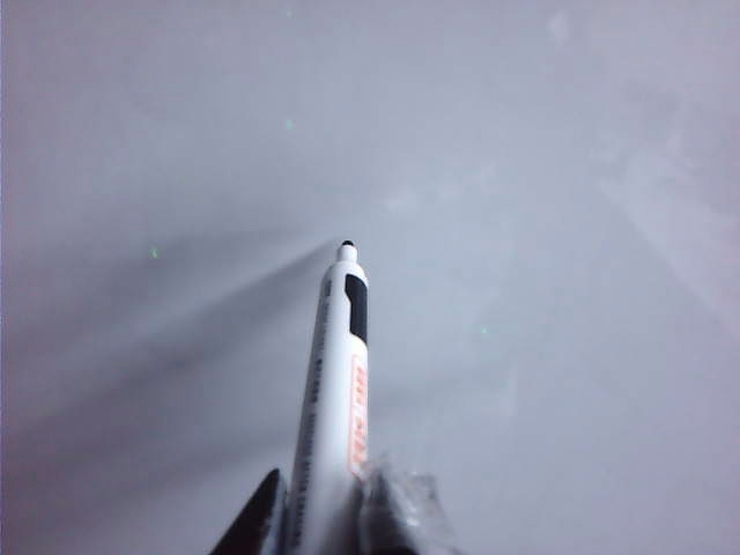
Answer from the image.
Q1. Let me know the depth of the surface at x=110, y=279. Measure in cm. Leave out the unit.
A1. 24.3

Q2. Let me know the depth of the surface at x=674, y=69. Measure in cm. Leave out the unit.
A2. 16.3

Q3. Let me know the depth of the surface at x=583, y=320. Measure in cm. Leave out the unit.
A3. 19.8

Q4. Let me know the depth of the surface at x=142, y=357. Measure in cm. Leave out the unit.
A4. 25.8

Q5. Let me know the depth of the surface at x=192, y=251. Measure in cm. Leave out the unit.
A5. 22.7

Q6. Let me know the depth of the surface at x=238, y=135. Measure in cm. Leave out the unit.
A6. 20.1

